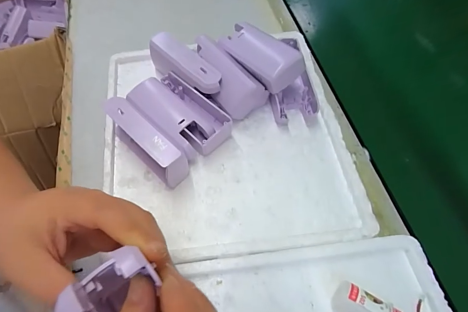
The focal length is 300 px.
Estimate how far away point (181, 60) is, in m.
0.329
